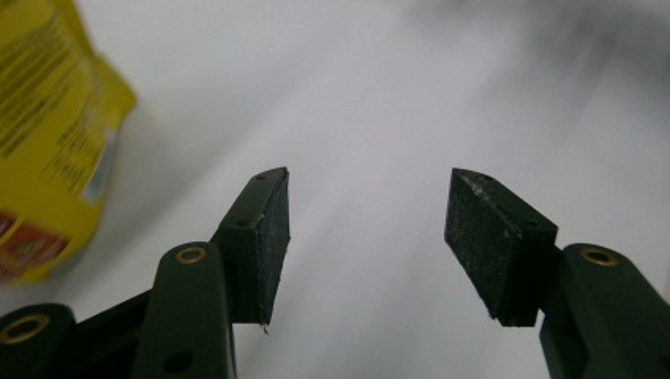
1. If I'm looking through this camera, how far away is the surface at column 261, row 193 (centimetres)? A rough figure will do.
I'd say 9 centimetres.
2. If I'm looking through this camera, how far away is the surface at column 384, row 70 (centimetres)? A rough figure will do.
Approximately 22 centimetres.
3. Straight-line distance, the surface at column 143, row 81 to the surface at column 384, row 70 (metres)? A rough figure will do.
Roughly 0.14 metres.
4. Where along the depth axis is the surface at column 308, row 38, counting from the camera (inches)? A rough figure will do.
Approximately 8 inches.
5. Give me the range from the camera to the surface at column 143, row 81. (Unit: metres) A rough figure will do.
Estimated at 0.18 metres.
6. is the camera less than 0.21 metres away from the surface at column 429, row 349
yes
